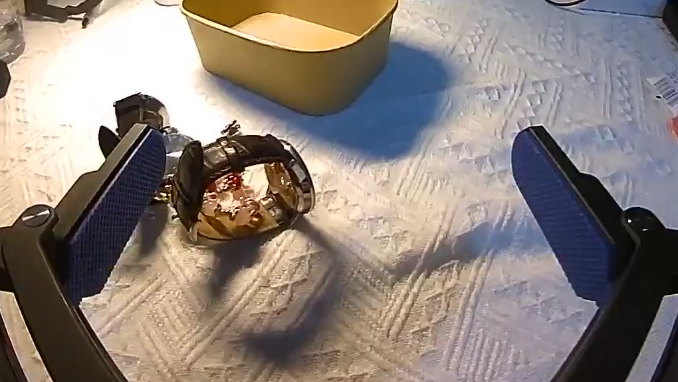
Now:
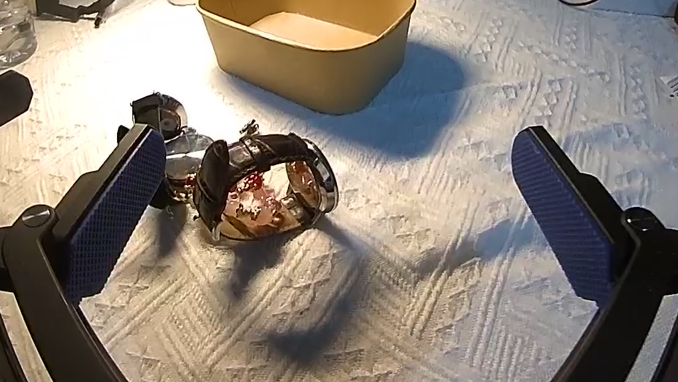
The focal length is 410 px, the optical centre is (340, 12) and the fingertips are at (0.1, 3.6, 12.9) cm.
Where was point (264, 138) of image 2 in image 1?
[241, 139]
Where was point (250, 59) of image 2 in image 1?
[233, 60]
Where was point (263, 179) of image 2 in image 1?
[242, 180]
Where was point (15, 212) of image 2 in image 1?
[5, 212]
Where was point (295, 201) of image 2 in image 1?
[274, 201]
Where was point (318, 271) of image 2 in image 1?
[295, 271]
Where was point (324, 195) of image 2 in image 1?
[300, 196]
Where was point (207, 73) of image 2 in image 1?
[191, 74]
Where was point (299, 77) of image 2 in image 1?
[281, 78]
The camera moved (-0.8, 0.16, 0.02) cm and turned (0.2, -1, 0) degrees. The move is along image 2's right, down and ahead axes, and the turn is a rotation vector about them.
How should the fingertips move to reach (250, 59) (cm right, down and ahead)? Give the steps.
Same point in image 1: (233, 60)
Lens distortion: too large to triangulate
Estimated depth ≈ 29.1 cm
Right of the camera ≈ -6.6 cm
Down from the camera ≈ 3.4 cm
From the fingertips = (right, down, depth) − fingertips = (-6.6, 3.4, 29.1) − (0.1, 3.6, 12.9) = (-6.7, -0.2, 16.2) cm
Is that point where the fingertips would close? no
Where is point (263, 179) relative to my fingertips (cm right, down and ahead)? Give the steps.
Same point in image 1: (242, 180)
Lens distortion: too large to triangulate
Estimated depth ≈ 21.5 cm
Right of the camera ≈ -4.4 cm
Down from the camera ≈ 9.4 cm
From the fingertips = (right, down, depth) − fingertips = (-4.4, 9.4, 21.5) − (0.1, 3.6, 12.9) = (-4.5, 5.8, 8.6) cm
Is that point where the fingertips would close? no
